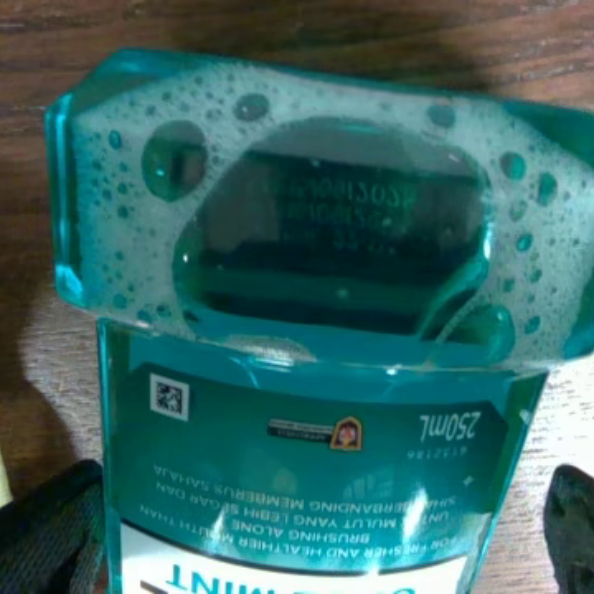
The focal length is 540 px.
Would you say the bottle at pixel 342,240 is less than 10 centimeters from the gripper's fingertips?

yes

